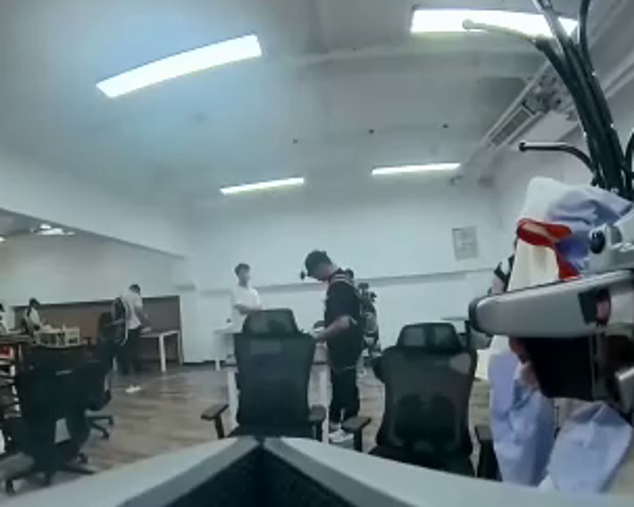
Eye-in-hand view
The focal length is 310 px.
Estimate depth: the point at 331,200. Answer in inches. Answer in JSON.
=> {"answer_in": 209.8}
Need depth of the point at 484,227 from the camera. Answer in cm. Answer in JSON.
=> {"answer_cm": 521.6}
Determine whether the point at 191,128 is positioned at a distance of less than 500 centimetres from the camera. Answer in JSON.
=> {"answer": true}
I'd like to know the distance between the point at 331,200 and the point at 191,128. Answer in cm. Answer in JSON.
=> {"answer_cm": 257.6}
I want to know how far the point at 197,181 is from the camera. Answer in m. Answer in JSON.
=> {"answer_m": 4.811}
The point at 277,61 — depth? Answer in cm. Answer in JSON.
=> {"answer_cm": 280.6}
